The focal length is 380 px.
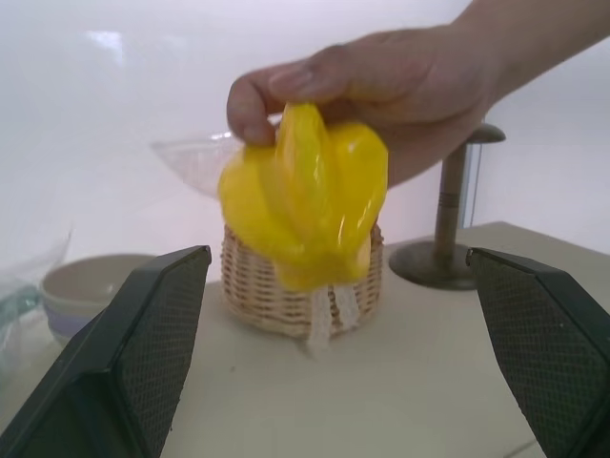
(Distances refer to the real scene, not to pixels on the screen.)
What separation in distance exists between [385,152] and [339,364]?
297 millimetres

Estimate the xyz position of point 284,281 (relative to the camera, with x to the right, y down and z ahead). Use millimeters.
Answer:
(-7, 17, 131)

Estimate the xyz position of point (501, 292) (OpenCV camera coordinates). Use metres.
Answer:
(0.047, 0.015, 0.090)

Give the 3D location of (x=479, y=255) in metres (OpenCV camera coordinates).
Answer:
(0.047, 0.006, 0.101)

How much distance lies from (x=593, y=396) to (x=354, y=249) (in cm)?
6.3

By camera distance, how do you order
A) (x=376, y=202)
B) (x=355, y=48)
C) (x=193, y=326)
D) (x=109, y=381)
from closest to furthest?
(x=109, y=381)
(x=193, y=326)
(x=376, y=202)
(x=355, y=48)

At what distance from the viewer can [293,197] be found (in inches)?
4.39

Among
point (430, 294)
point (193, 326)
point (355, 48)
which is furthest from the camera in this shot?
point (430, 294)

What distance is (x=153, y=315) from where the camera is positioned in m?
0.07

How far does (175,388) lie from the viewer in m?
0.08

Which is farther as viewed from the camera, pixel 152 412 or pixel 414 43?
pixel 414 43

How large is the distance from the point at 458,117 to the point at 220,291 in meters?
0.42

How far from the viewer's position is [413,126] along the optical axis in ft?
0.60

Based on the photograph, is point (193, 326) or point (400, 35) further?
point (400, 35)

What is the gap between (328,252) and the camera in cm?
10.9

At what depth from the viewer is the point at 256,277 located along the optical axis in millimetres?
432

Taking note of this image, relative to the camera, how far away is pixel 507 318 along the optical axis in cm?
8.7

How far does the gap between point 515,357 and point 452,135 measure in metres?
0.14

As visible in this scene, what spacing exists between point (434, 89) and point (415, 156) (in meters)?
0.04

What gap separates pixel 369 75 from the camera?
0.482ft

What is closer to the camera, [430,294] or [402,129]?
[402,129]

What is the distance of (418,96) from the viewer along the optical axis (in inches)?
6.36
